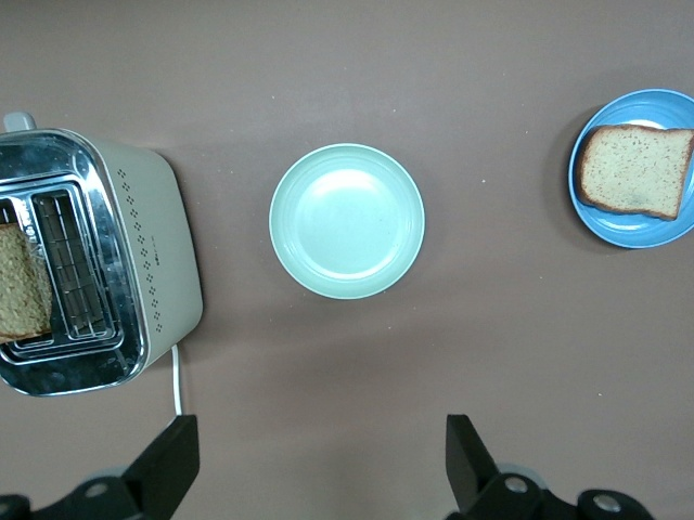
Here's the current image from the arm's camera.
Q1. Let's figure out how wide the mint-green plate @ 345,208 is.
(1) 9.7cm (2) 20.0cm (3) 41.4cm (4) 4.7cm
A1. 2

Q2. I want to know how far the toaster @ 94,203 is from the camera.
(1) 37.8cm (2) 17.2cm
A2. 1

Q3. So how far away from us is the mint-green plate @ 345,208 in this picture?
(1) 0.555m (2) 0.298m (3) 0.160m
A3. 1

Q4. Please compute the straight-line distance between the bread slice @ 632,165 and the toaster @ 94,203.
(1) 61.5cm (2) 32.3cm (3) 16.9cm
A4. 1

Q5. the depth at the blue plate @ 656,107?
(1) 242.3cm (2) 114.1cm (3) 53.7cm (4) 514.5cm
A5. 3

